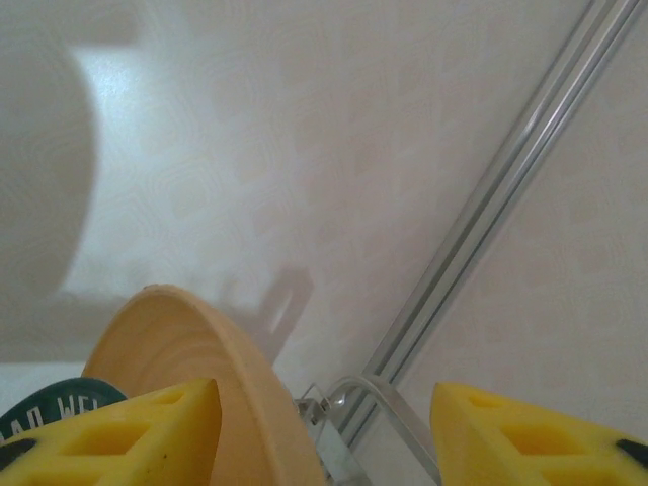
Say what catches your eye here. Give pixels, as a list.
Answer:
- yellow-orange plate [203,354]

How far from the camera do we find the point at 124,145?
0.732 ft

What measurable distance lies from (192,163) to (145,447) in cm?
21.3

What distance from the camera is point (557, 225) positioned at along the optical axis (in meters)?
0.40

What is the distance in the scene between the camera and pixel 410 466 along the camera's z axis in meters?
0.48

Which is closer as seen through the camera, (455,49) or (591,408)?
(455,49)

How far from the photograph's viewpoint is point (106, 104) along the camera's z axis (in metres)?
0.21

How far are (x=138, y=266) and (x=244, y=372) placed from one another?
21.4 cm

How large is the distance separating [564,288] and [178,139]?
1.214ft

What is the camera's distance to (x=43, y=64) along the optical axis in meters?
0.19

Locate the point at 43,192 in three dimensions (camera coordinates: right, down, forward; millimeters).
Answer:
(-153, -29, 214)

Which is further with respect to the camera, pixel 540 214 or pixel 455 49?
pixel 540 214

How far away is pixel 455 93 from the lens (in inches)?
13.53

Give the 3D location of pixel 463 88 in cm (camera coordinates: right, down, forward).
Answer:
(12.2, -13.8, 34.6)

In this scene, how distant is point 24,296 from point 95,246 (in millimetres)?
50

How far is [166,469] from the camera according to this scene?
0.212 ft

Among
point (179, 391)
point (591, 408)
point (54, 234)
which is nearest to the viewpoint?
point (179, 391)

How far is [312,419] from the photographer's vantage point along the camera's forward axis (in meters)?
0.33
